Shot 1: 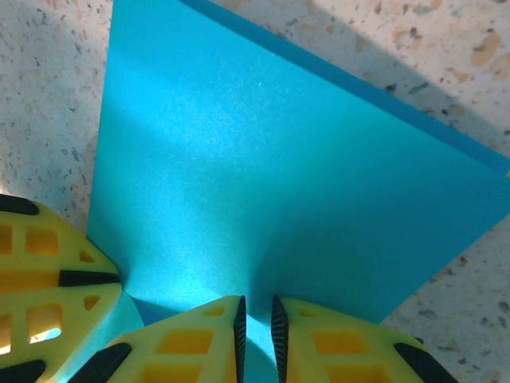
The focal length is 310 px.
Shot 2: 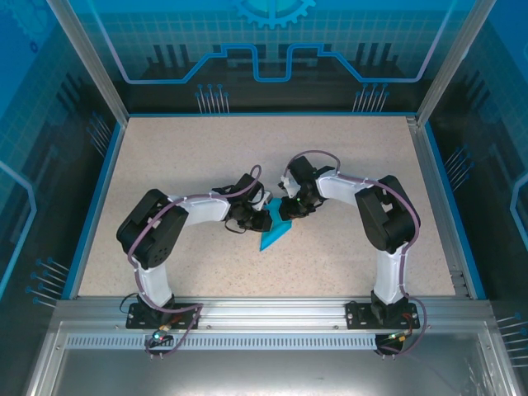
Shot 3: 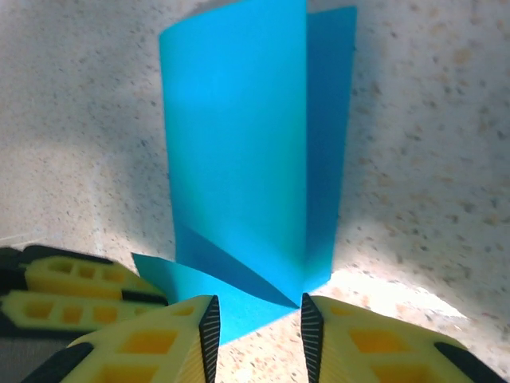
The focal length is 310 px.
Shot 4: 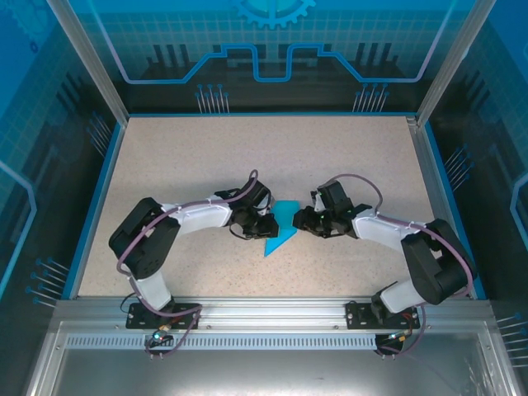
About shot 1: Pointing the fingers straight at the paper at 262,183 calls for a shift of 0 millimetres to the right and 39 millimetres up.
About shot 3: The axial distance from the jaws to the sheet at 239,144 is 62 millimetres.
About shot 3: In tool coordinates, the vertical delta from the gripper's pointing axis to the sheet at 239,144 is 32 millimetres up.
